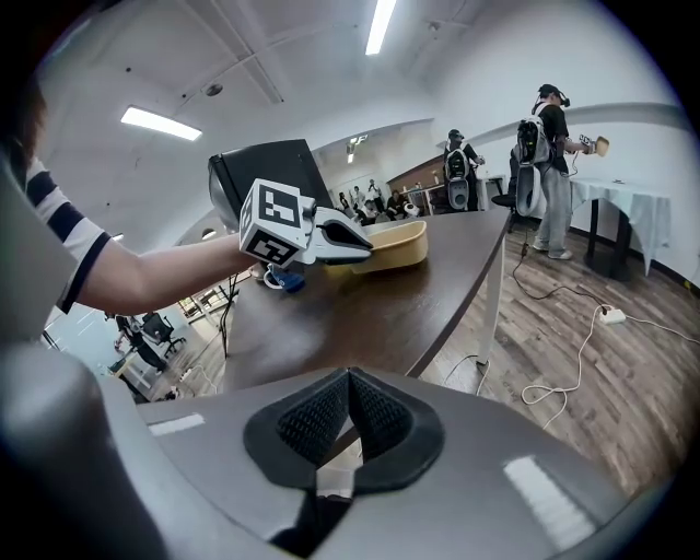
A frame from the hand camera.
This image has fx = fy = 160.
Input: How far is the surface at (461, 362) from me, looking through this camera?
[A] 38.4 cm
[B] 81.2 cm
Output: B
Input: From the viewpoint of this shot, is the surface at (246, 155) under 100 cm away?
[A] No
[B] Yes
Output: B
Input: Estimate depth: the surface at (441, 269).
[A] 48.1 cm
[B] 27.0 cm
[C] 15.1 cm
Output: B
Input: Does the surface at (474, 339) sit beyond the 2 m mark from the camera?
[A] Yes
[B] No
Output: B
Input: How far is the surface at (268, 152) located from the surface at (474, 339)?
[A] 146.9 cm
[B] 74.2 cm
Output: A
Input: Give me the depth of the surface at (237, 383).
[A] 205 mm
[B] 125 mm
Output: A
